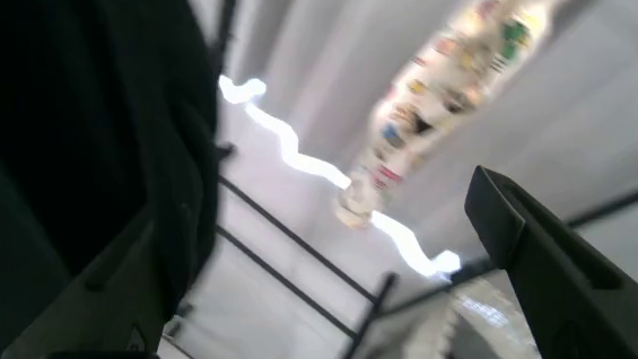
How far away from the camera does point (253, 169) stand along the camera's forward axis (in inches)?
50.80

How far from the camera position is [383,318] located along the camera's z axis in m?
1.094

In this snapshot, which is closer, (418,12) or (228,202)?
(418,12)

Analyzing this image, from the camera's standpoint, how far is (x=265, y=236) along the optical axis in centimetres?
119.4

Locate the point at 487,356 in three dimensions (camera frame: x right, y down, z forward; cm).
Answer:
(44.3, 46.6, 96.5)

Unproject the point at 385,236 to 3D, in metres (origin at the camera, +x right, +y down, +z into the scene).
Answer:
(0.241, 0.209, 1.351)

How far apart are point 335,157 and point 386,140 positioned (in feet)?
2.549

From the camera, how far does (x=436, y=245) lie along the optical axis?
131.0 centimetres

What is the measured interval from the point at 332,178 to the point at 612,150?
2.685 ft

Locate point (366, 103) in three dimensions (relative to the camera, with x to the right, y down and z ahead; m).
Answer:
(0.146, -0.241, 1.165)

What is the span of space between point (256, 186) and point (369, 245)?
1.484 feet

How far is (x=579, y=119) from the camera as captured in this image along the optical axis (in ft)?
2.813

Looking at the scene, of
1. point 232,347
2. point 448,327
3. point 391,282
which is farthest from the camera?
point 391,282

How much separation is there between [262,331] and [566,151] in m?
0.935

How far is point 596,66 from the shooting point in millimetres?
788

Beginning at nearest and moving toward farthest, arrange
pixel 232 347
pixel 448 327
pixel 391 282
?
pixel 448 327
pixel 232 347
pixel 391 282

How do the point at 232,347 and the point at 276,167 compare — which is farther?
the point at 276,167

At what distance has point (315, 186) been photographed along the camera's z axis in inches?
52.97

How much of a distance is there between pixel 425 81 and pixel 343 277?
0.804 meters

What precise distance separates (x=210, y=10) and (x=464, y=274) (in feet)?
3.626

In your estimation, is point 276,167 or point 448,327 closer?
point 448,327

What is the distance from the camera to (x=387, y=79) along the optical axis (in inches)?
42.48

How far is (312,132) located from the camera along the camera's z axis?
134.2 cm
